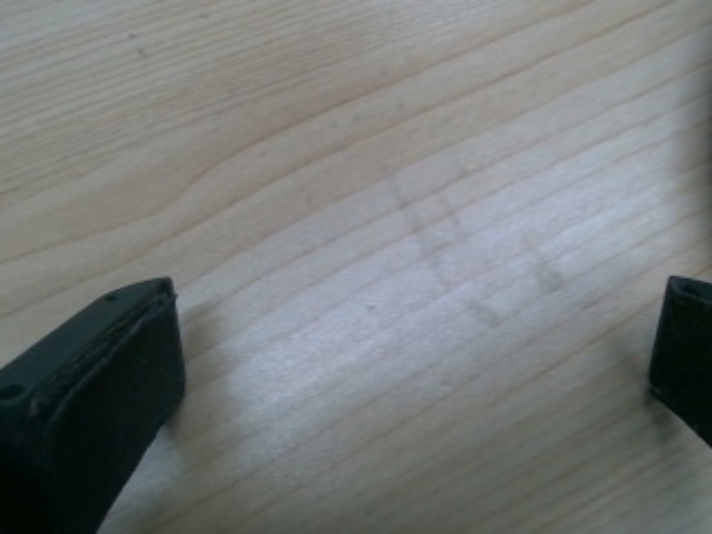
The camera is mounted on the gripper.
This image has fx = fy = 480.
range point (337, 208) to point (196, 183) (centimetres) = 3.2
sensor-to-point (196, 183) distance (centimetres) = 10.7
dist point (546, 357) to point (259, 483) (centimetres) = 6.1
